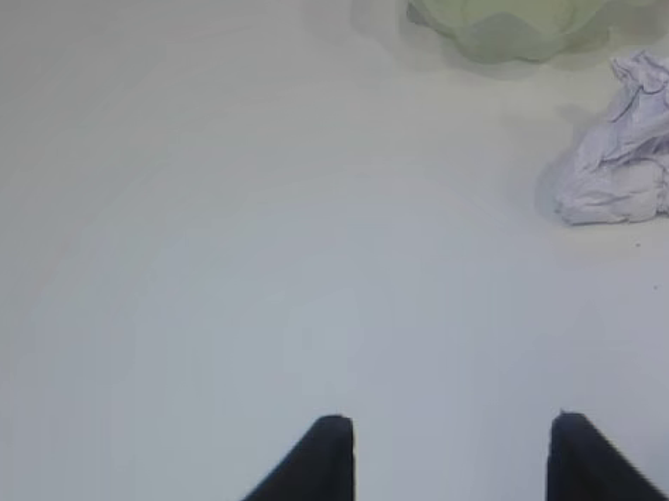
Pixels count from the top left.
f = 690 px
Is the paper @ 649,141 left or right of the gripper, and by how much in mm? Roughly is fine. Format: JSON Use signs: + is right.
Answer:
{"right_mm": 123}
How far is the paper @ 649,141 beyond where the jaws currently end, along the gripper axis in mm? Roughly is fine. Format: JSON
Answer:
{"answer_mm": 319}
